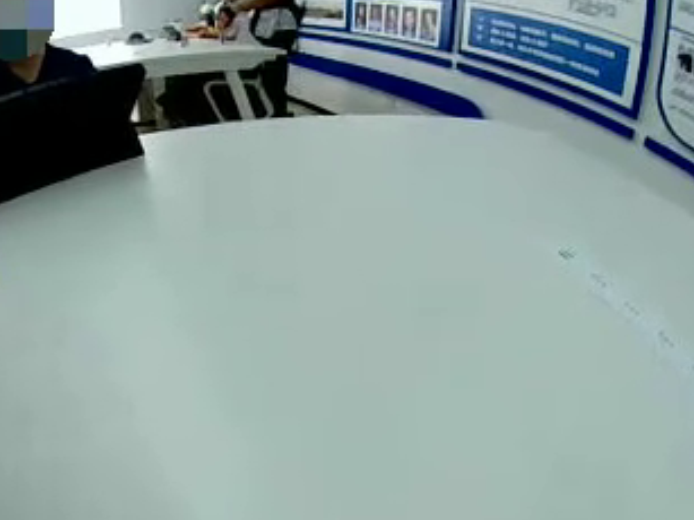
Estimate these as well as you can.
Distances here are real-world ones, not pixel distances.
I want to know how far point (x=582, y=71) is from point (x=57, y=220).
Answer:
About 92.1 inches.
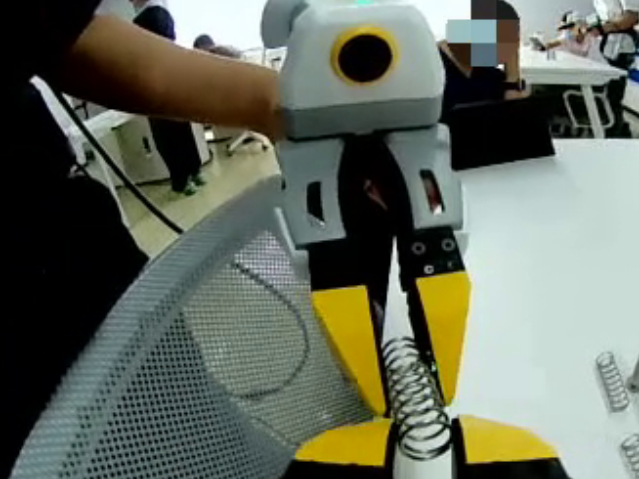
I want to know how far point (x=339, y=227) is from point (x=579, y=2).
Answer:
About 197.7 inches.
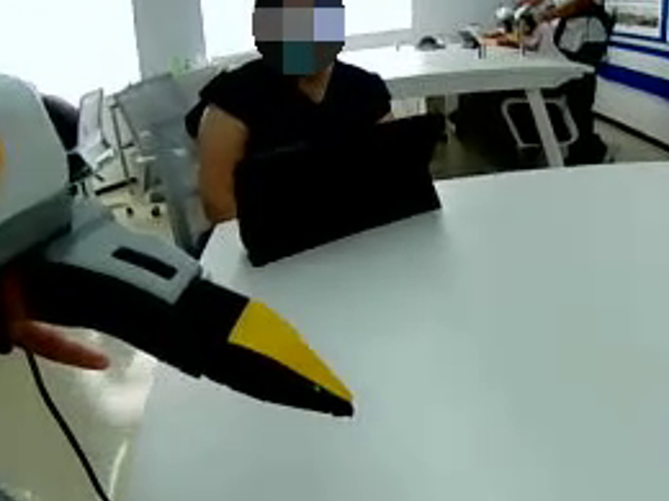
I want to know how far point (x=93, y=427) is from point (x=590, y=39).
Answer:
About 102.0 inches.
